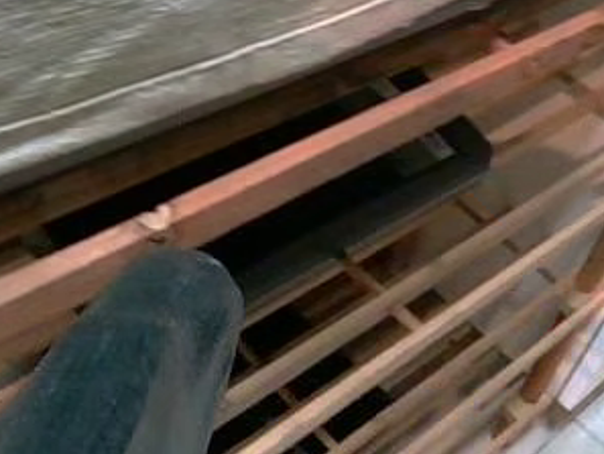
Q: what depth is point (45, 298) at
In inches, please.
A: 8.3in or so.
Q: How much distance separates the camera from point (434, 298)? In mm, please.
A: 509mm or so.
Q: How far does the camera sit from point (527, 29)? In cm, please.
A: I'd estimate 32.4cm.
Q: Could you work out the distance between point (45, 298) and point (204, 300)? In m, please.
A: Roughly 0.130m.
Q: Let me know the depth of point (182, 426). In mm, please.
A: I'd estimate 82mm.
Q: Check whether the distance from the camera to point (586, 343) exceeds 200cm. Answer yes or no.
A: No
